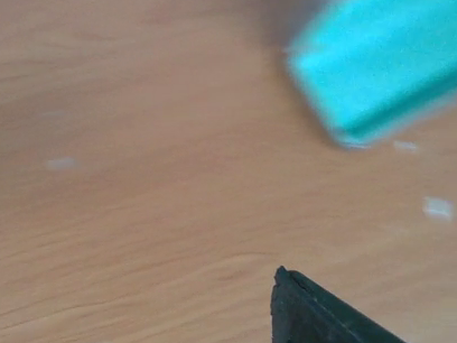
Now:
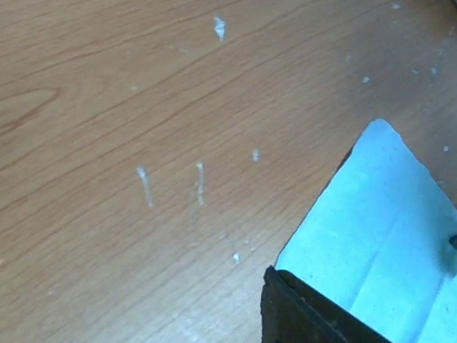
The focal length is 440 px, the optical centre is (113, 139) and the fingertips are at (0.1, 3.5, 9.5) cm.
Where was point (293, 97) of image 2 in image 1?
out of view
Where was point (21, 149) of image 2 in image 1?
[233, 299]
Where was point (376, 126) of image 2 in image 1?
out of view
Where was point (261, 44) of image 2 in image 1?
out of view
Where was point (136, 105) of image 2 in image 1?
[339, 275]
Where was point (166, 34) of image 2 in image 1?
[374, 212]
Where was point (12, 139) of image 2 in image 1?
[227, 290]
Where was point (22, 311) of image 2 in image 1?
out of view
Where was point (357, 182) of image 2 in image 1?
out of view
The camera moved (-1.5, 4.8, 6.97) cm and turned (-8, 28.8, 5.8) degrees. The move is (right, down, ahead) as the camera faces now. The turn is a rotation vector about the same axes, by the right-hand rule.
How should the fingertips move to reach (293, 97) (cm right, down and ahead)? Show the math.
In image 1: out of view, so can't triangulate
Estimated depth ≈ 24.8 cm
Right of the camera = (x - centre x) * depth / focal length = (293 - 113) * 24.8 / 440 = 10.1 cm
Down from the camera = (y - centre y) * depth / focal length = (97 - 139) * 24.8 / 440 = -2.4 cm
From the fingertips = (right, down, depth) - fingertips = (10.1, -2.4, 24.8) - (0.1, 3.5, 9.5) = (10.0, -5.9, 15.3) cm
Would closing now pinch that exact spot? no
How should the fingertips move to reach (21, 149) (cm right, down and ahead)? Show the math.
In image 1: (233, 299)
Lens distortion: small
Without the rotation = (233, 299) rotated by (8, -28.8, -5.8) degrees = (19, 229)
Disparity in y = 229 - 149 = 80 px
Pixels from centre = 229 - 139 = 90 px
Depth = (focal length * move down - pixels from centre * move ahead) / disparity = (440 * 4.8 - 90 * 6.97) / 80 = (2112 - 627.3) / 80 = 1484.7 / 80 = 18.6 cm
Right of the camera = (x - centre x) * depth / focal length = (21 - 113) * 18.6 / 440 = -3.9 cm
Down from the camera = (y - centre y) * depth / focal length = (149 - 139) * 18.6 / 440 = 0.4 cm
From the fingertips = (right, down, depth) - fingertips = (-3.9, 0.4, 18.6) - (0.1, 3.5, 9.5) = (-4.0, -3.1, 9.1) cm
Would closing now pinch that exact spot? no
